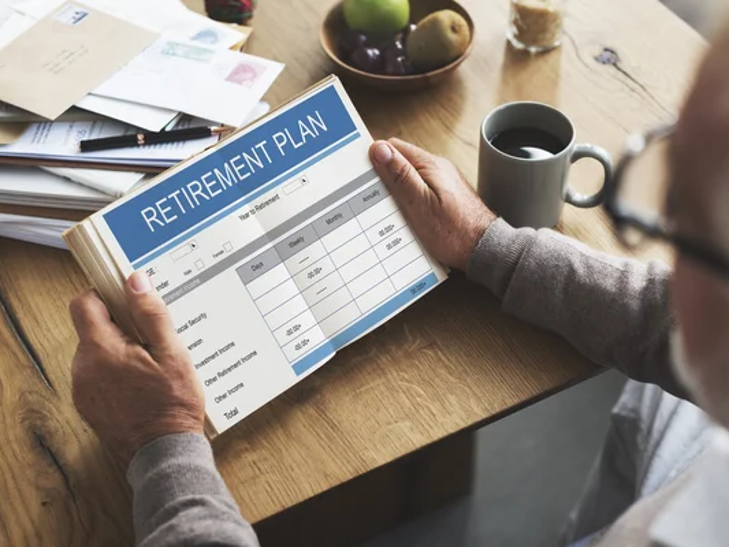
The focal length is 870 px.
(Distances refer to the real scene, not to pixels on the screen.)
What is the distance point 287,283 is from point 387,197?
0.47ft

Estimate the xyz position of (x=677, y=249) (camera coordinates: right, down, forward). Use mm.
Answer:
(181, -14, 503)

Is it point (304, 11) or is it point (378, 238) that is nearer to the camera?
point (378, 238)

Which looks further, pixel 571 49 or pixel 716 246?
pixel 571 49

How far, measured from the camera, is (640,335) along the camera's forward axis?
85 centimetres

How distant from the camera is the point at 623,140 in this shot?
1069 mm

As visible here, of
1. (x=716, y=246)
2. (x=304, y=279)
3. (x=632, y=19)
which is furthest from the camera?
(x=632, y=19)

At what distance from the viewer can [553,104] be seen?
1.11 meters

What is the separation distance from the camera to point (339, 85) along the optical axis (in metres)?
0.89

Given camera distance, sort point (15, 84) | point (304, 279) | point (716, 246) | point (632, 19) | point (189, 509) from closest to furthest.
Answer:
1. point (716, 246)
2. point (189, 509)
3. point (304, 279)
4. point (15, 84)
5. point (632, 19)

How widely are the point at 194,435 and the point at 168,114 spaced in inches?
16.4

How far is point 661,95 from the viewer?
112 cm

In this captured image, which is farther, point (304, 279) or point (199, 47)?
point (199, 47)

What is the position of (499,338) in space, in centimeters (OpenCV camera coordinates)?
(14, 7, 90)

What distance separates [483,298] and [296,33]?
517mm

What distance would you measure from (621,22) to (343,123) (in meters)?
0.55

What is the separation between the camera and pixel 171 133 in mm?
1000

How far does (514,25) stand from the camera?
1.17 meters

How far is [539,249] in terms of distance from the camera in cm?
88

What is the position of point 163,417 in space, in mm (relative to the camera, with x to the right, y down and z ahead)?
(-181, 130, 777)

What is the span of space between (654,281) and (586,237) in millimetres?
130

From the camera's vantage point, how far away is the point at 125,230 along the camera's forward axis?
0.80m

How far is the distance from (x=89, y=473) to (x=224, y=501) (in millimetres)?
152
